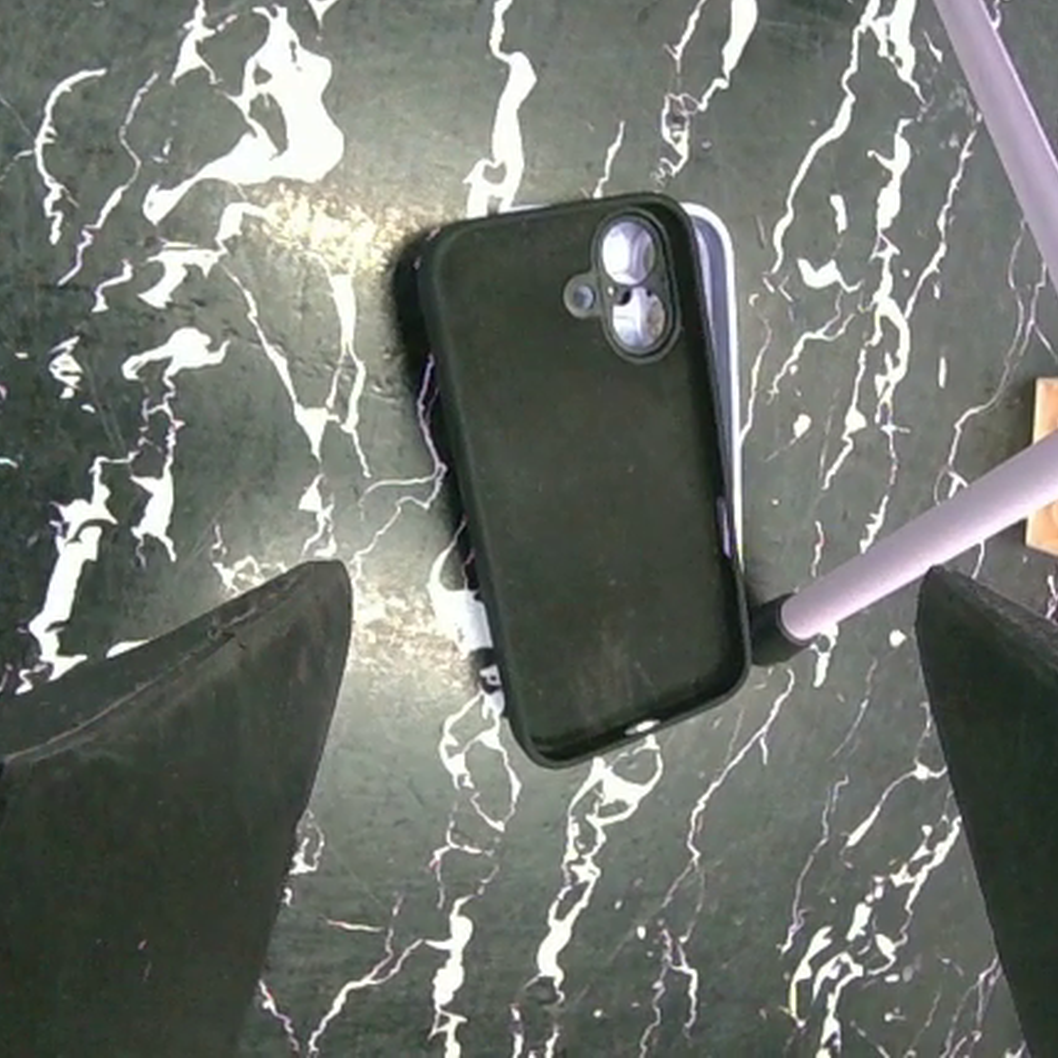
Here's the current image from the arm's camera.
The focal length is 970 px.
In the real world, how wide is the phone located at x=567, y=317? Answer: 7.9 cm.
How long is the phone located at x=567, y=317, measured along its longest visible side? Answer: 15.2 cm.
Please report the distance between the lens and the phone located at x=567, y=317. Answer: 25.6 cm.
